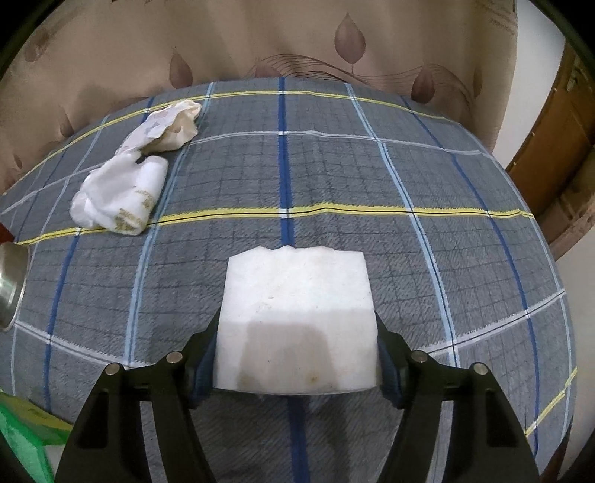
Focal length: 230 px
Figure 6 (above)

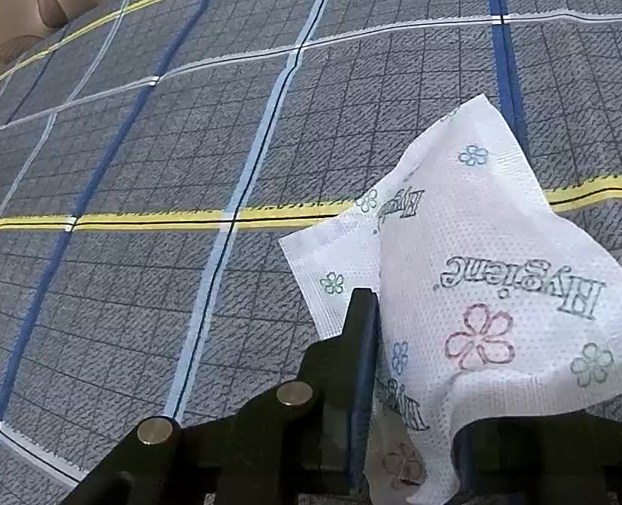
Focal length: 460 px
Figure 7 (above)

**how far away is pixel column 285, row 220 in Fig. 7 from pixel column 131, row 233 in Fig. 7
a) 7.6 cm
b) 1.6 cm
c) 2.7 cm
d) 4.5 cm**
a

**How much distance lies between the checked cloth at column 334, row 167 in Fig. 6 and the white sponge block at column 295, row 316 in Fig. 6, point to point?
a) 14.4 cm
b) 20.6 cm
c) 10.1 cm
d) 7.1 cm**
a

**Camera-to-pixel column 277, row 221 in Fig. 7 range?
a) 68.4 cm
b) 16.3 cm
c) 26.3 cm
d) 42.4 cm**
b

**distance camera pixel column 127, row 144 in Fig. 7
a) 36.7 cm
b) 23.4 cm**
b

